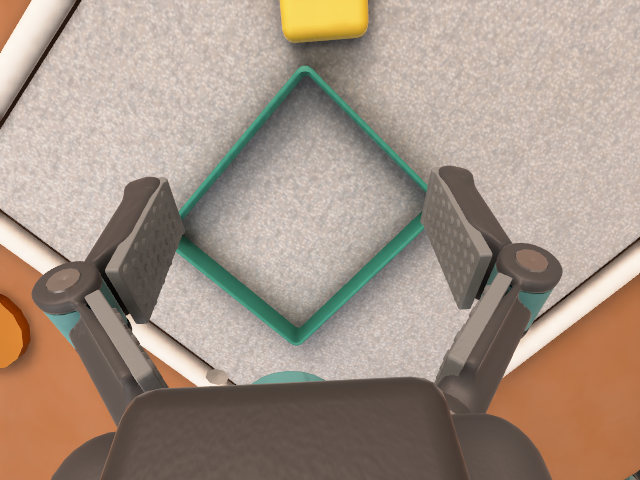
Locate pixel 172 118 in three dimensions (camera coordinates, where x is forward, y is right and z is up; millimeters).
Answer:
(235, -93, 76)

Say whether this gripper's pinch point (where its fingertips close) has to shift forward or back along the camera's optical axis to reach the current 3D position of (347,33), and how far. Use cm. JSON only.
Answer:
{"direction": "forward", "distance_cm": 7.0}

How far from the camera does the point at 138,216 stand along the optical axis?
0.112m

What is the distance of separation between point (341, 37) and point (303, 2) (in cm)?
2.7

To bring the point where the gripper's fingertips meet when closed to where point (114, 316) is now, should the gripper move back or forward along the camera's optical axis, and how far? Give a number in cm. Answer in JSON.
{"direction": "back", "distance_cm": 5.0}

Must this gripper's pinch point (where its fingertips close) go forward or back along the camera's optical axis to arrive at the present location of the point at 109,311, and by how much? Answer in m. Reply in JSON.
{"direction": "back", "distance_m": 0.049}

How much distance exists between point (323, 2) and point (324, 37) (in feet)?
0.054

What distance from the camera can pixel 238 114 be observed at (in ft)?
0.767

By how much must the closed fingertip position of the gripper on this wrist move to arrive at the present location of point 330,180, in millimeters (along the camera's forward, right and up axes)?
(110, 13, 26)

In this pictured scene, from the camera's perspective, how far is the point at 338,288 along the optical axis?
0.269 metres

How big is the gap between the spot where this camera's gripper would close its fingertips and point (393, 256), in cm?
11.9

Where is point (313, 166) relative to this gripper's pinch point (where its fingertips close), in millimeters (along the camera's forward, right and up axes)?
(107, 2, 34)

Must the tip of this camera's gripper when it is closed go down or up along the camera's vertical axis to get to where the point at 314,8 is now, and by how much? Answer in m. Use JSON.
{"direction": "up", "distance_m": 0.110}

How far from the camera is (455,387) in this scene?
0.078 meters

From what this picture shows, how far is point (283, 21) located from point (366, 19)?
0.148 feet

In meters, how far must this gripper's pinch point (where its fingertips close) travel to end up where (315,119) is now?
0.116

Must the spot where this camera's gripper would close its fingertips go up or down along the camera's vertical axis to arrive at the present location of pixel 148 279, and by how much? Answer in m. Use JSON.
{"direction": "down", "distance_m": 0.025}

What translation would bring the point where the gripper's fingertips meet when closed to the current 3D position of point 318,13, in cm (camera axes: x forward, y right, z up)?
(6.5, 0.6, 10.8)

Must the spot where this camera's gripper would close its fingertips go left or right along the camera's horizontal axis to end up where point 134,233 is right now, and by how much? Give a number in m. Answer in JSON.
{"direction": "left", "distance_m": 0.046}

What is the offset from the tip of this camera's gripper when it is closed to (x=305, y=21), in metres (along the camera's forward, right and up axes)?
(0.066, -0.001, 0.104)
